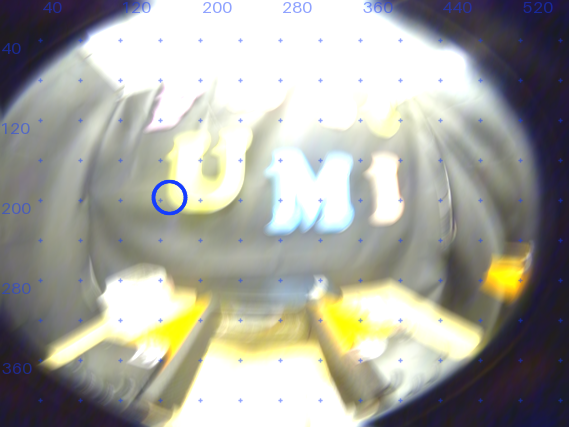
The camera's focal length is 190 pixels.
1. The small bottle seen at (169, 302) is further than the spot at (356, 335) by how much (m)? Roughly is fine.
0.28 m, approximately.
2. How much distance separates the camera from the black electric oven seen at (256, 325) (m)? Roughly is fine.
The camera is 0.34 m from the black electric oven seen at (256, 325).
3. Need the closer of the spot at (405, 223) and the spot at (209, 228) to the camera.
The closer one is the spot at (209, 228).
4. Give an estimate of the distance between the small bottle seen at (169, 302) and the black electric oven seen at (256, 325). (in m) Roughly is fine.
The distance is about 0.23 m.
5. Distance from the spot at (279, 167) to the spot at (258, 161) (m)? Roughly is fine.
Close to 0.10 m.
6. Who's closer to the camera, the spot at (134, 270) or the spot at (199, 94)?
The spot at (134, 270) is closer to the camera.
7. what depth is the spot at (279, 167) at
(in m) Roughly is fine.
Close to 0.80 m.
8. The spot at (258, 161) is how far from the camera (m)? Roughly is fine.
Somewhere near 0.80 m.
